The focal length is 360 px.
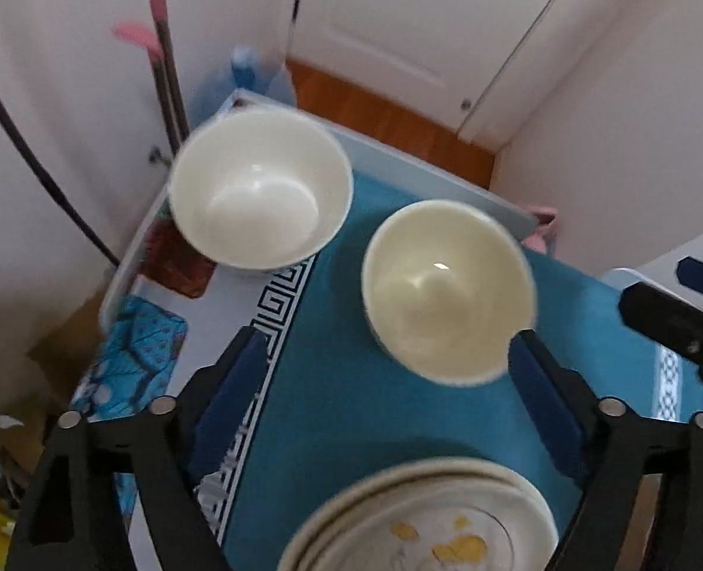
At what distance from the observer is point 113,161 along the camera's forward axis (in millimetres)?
690

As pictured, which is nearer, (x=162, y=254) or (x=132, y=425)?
(x=132, y=425)

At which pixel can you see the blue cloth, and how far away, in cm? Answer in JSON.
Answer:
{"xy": [342, 407], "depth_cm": 24.5}

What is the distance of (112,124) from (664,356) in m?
1.063

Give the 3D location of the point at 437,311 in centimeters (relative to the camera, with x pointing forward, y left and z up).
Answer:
(26.3, -6.3, -2.0)

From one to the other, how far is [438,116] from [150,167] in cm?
102.7

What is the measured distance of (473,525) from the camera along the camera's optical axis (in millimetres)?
204

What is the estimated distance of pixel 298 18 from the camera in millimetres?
1001

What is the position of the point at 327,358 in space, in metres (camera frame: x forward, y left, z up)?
(0.253, 0.018, -0.052)

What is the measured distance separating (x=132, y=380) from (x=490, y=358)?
0.801 feet

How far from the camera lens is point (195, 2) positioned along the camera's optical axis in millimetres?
605

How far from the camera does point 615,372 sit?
28.5 centimetres

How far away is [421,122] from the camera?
1270mm

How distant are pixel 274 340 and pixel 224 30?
0.983 m

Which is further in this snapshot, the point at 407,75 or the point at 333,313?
the point at 407,75

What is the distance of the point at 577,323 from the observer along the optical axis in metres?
0.289

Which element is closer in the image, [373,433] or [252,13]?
[373,433]

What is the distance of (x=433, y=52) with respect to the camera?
3.194ft
